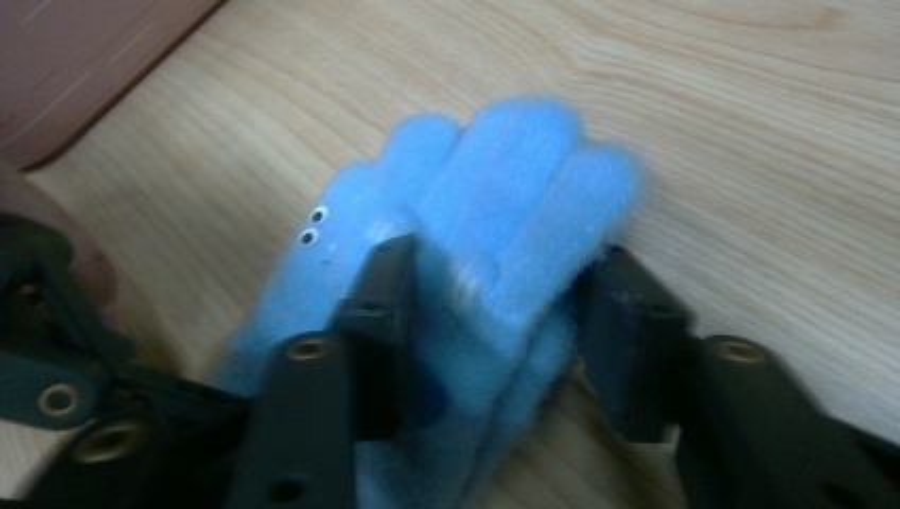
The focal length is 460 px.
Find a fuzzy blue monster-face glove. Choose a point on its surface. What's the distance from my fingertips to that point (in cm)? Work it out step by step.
Where the fingertips would meet: pixel (485, 281), depth ≈ 11.2 cm
Fuzzy blue monster-face glove: pixel (508, 194), depth ≈ 8.8 cm
Forward = object depth - fingertip depth = 8.8 - 11.2 = -2.4 cm
Right of the fingertips ≈ 0.2 cm
Down from the fingertips ≈ -1.8 cm
Total distance = √(forward² + right² + down²) = √((-2.4)² + 0.2² + (-1.8)²) = 3.0 cm
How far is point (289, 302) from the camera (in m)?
0.099
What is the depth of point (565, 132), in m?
0.090
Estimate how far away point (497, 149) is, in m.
0.091
